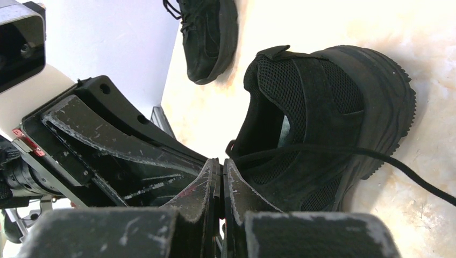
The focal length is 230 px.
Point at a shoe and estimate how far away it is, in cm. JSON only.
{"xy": [208, 16], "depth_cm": 36.5}
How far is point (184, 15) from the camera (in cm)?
37.4
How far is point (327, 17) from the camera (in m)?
0.239
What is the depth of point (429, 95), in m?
0.163
